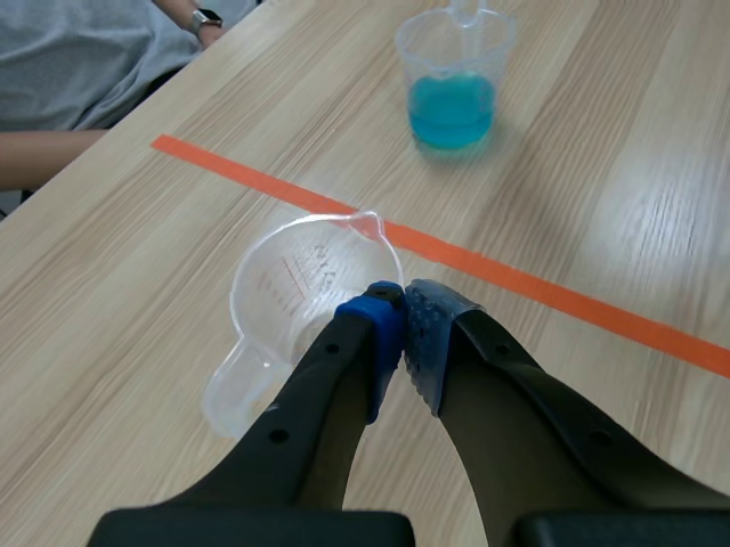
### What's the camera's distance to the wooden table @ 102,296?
35.8 centimeters

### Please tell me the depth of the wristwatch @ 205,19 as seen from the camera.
83.3 centimeters

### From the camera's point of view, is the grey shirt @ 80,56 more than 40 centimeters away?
Yes

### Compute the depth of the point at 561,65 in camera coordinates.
45.3 centimeters

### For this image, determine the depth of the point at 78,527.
26.7 centimeters

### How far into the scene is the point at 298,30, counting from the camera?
54.0 centimeters

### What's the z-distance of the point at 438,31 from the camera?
38.5 centimeters

